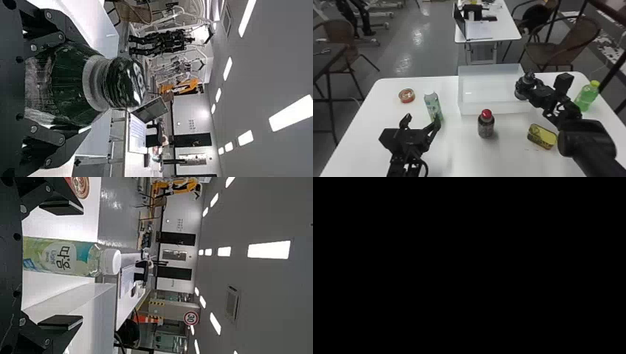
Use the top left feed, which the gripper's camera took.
Need depth of the dark bottle seen at (69, 83) from the camera. Use inches. Just the number. 4.5
Need depth of pixel (161, 60) from the camera. Use inches. Just the number. 217.5
Need depth of pixel (105, 87) from the camera. Use inches. Just the number. 4.5
Need depth of pixel (65, 101) from the camera. Use inches. Just the number. 4.6
Need depth of pixel (60, 65) from the camera. Use inches. Just the number. 4.5
Need depth of pixel (58, 100) from the camera. Use inches. Just the number. 4.6
